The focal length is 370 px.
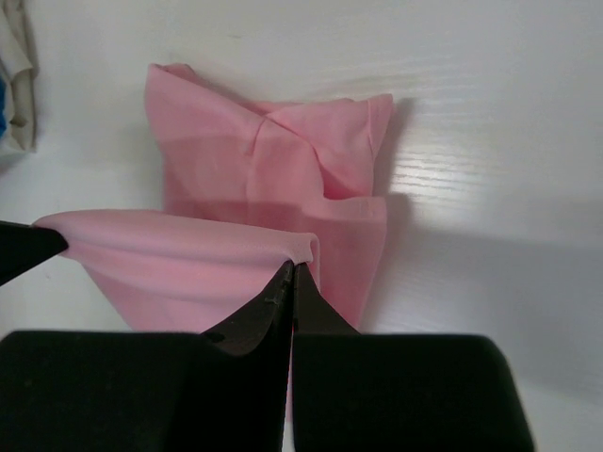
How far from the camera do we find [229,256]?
17.4cm

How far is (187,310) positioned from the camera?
0.713 feet

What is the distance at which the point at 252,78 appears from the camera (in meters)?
0.257

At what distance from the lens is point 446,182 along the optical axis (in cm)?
20.3

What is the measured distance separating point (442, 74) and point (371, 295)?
5.27 inches

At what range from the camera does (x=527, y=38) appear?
0.579 feet

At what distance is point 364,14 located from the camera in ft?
0.700

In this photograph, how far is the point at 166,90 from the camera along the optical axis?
274 millimetres

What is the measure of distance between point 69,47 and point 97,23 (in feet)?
0.167

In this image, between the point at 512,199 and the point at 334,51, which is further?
the point at 334,51

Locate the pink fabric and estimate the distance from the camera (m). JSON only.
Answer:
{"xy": [265, 160], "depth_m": 0.245}

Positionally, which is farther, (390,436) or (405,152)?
(405,152)

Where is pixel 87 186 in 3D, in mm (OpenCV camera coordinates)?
(-227, -37, 373)

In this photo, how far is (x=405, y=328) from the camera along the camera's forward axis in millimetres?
225

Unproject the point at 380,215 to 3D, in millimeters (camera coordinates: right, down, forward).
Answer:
(40, -5, 213)

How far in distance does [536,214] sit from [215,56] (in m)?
0.236

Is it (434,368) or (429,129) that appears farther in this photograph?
(429,129)

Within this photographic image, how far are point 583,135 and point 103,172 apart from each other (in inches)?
14.91
